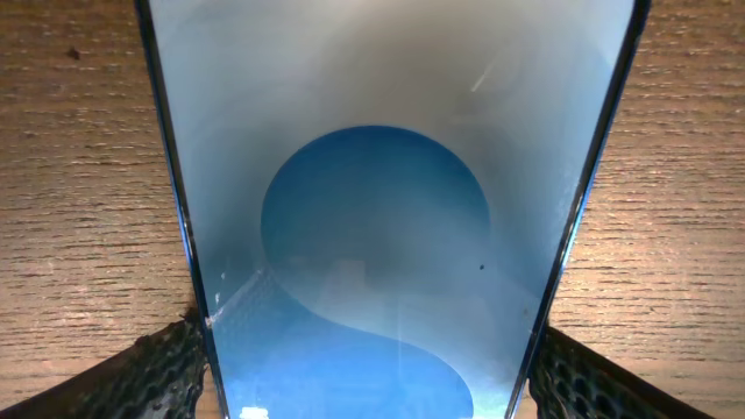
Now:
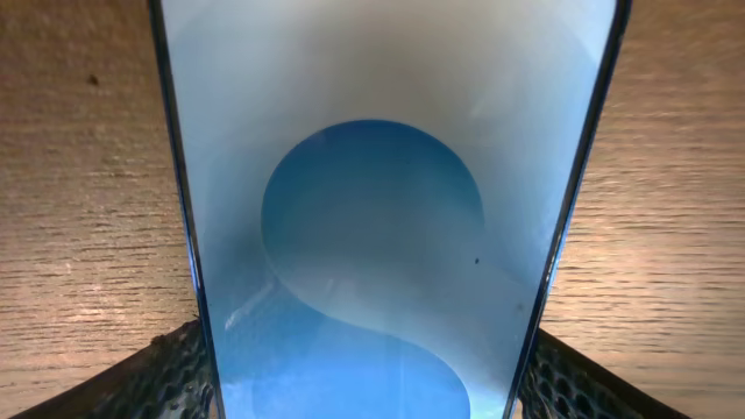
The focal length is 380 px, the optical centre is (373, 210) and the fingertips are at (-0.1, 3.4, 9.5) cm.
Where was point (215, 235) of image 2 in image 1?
[212, 231]
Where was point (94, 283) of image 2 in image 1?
[80, 284]
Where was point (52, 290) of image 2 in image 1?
[34, 292]
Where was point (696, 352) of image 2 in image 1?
[739, 360]
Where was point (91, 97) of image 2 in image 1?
[72, 73]
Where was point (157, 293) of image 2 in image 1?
[149, 295]
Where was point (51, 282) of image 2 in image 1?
[32, 283]
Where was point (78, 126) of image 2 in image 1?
[58, 107]
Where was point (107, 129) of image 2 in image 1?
[91, 111]
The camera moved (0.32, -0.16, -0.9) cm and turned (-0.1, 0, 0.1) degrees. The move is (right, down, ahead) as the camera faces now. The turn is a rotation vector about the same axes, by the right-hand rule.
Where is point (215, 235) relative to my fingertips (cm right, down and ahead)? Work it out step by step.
Match in image 1: (212, 231)
Lens distortion: small
Corrected for the turn = (212, 231) rotated by (0.1, 0, -0.1) degrees = (212, 231)
Disparity in y = 231 − 235 = -4 px, too small to triangulate
Estimated depth ≈ 7.6 cm
Right of the camera = (x − centre x) × depth ÷ focal length = (215 − 373) × 7.6 ÷ 380 = -3.2 cm
Down from the camera = (y − centre y) × depth ÷ focal length = (235 − 210) × 7.6 ÷ 380 = 0.5 cm
Offset = (right, down, depth) − fingertips = (-3.2, 0.5, 7.6) − (-0.1, 3.4, 9.5) = (-3.1, -2.9, -1.9) cm
Would closing now pinch that exact spot? no
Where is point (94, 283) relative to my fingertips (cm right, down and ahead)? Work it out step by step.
Match in image 1: (80, 284)
Lens distortion: small
Corrected for the turn = (80, 284) rotated by (0.1, 0, -0.1) degrees = (80, 284)
Disparity in x = 80 − 94 = -14 px
Pixels from centre = 80 − 373 = -293 px
Depth = (focal length × move right − pixels from centre × move ahead) ÷ disparity = (380 × 0.32 − (-293) × (-0.9)) ÷ (-14) = (121.6 − 263.7) ÷ (-14) = -142.1 ÷ (-14) = 10.2 cm
Right of the camera = (x − centre x) × depth ÷ focal length = (94 − 373) × 10.2 ÷ 380 = -7.5 cm
Down from the camera = (y − centre y) × depth ÷ focal length = (283 − 210) × 10.2 ÷ 380 = 2.0 cm
Offset = (right, down, depth) − fingertips = (-7.5, 2.0, 10.2) − (-0.1, 3.4, 9.5) = (-7.4, -1.4, 0.7) cm
Would closing now pinch that exact spot? no
